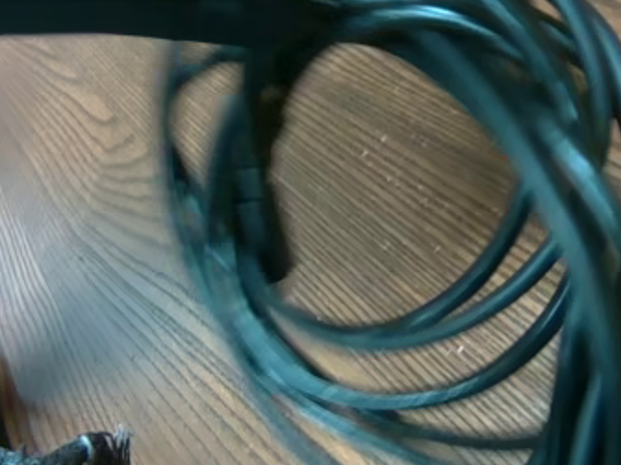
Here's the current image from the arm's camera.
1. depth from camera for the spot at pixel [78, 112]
0.487 m
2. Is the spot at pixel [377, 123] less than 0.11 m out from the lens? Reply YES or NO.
NO
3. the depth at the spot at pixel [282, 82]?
0.135 m
